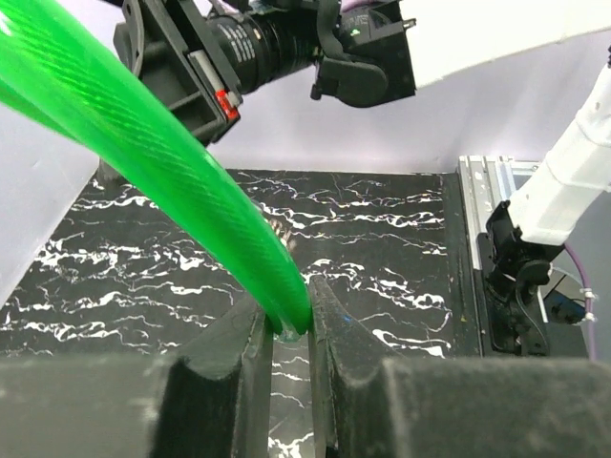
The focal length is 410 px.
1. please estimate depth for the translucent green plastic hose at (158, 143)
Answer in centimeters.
6.4cm
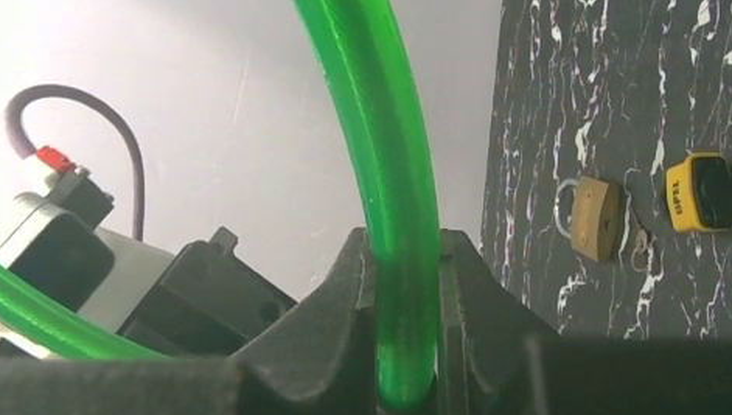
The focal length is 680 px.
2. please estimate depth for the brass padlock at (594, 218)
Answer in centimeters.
54.9cm
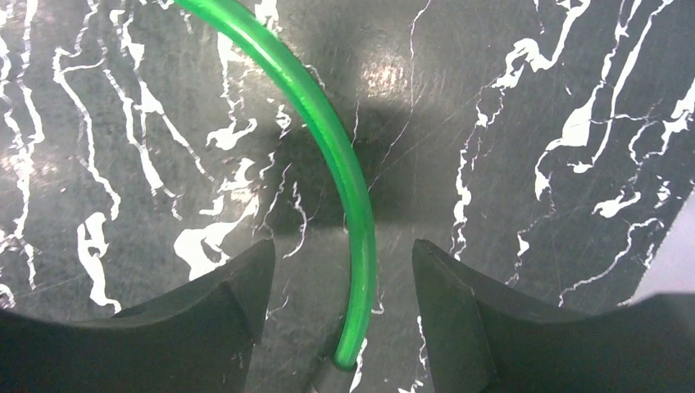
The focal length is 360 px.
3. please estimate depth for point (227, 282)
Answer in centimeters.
9.5cm
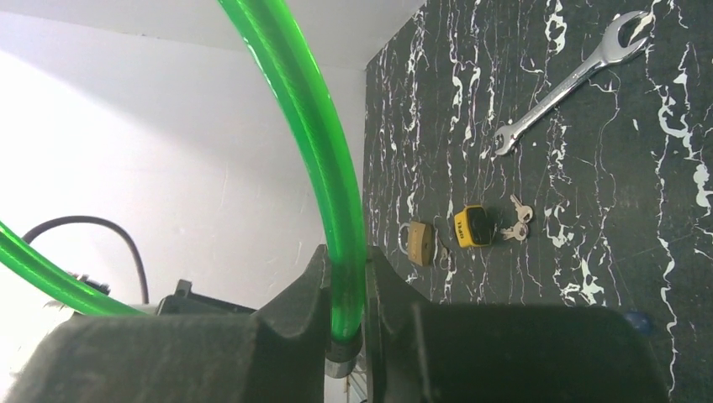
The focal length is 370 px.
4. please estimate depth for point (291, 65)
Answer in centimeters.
9.5cm
